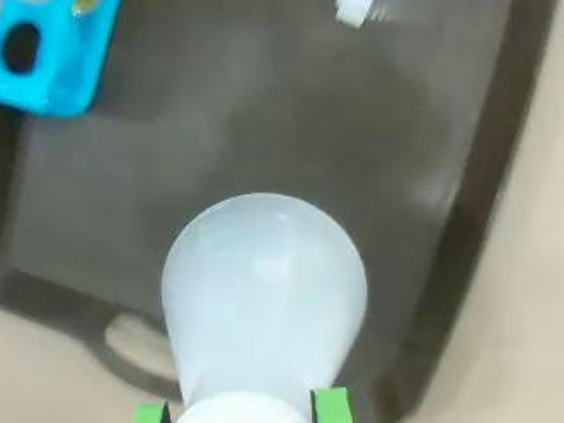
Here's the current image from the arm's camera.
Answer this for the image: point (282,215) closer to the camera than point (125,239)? yes
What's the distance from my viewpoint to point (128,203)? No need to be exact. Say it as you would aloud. thirty-five centimetres
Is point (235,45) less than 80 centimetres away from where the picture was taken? yes
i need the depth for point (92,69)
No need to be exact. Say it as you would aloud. thirty-two centimetres
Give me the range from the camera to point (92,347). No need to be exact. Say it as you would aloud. thirty-four centimetres
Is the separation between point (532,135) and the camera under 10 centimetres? no
